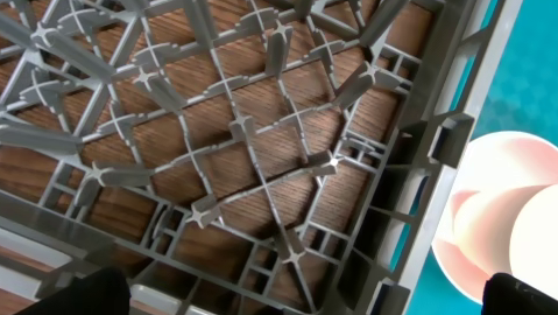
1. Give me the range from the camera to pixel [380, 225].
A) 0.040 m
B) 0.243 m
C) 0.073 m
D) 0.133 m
B
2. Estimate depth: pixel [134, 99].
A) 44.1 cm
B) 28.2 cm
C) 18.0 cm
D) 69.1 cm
B
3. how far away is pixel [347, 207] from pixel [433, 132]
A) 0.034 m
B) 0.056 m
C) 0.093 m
C
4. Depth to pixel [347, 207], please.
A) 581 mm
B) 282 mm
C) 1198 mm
B
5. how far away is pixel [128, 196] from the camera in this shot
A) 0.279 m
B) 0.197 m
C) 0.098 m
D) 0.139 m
A
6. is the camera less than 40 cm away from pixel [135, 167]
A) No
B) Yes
B
